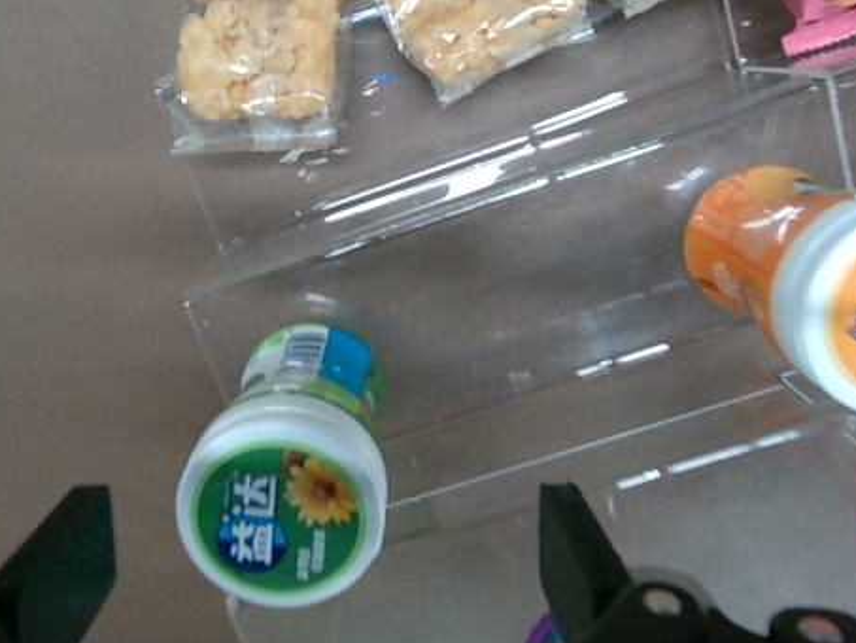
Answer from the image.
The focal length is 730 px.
Question: To guide a person at the camera from the green gum to the orange-lidded bottle at (841, 286), do I say go right or left?
Answer: right

Question: If a card slides sideways across the lens and the orange-lidded bottle at (841, 286) is still visible after the green gum is hidden, which side did the card come from, right or left?
Answer: left

